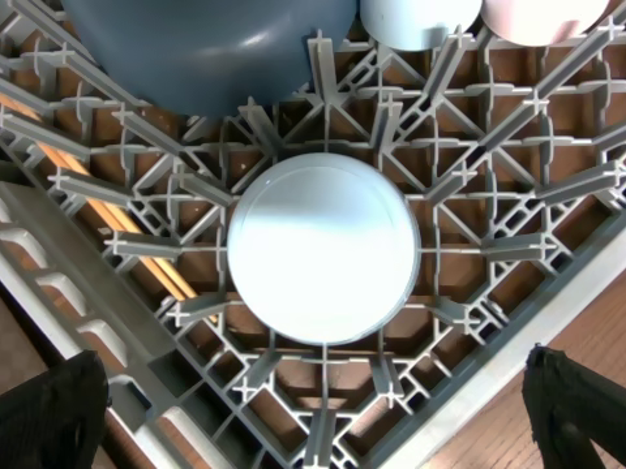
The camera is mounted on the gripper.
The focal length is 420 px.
Report the depth value at the grey rack at 24,235. Tell me briefly.

Close to 26.3cm.

Looking at this photo, what's the depth of the dark blue plate at 206,52? Tell me briefly.

It's about 22.8cm away.

For this image, determine the depth of the upturned white cup at 324,248. Tell me briefly.

21.9cm or so.

